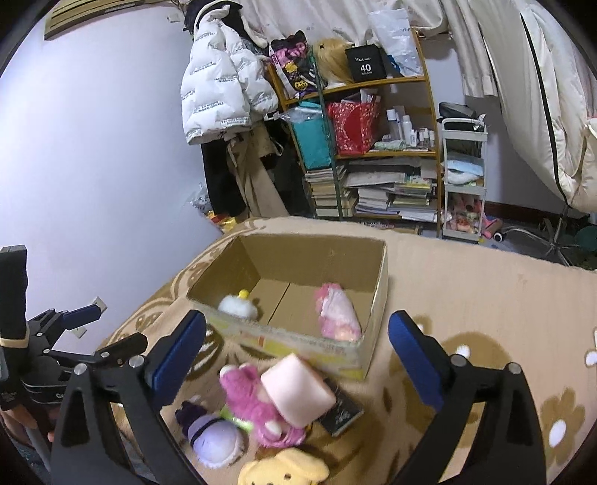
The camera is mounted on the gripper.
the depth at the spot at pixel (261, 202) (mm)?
1273 mm
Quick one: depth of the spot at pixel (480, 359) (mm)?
197 mm
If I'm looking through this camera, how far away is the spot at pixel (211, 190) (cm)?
115.9 cm
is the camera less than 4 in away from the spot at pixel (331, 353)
no
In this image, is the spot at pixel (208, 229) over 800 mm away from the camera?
yes
